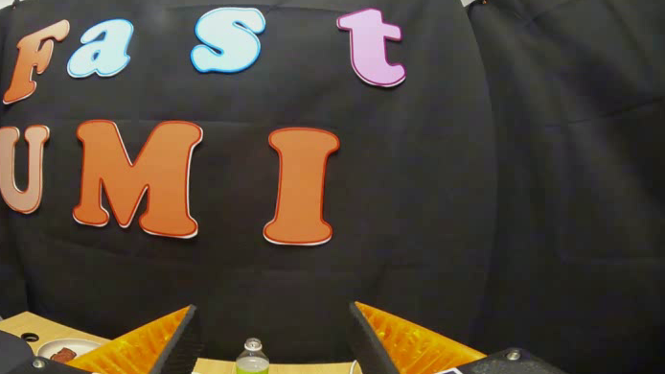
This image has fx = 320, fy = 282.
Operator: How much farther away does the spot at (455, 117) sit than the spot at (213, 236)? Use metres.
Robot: 0.148 m
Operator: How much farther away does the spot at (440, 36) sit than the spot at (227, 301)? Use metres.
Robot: 0.180 m
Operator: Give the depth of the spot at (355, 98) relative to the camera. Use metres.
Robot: 0.759 m
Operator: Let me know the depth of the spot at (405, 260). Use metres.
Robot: 0.761 m
